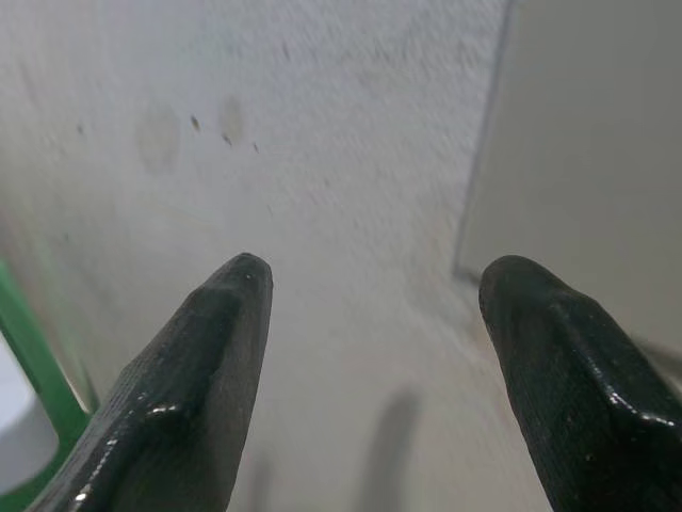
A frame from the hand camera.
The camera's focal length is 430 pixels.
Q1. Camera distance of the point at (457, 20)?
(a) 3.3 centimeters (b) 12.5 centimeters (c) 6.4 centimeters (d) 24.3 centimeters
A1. (b) 12.5 centimeters

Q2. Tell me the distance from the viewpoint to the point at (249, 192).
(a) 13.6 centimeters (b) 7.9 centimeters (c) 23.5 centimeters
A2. (c) 23.5 centimeters

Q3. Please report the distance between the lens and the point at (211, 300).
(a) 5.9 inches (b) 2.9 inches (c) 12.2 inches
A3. (b) 2.9 inches

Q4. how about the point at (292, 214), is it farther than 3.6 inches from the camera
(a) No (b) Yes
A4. (b) Yes

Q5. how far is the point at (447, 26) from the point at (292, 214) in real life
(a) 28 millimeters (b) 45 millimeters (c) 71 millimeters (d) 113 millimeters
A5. (d) 113 millimeters

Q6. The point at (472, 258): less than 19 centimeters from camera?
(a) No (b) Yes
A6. (b) Yes

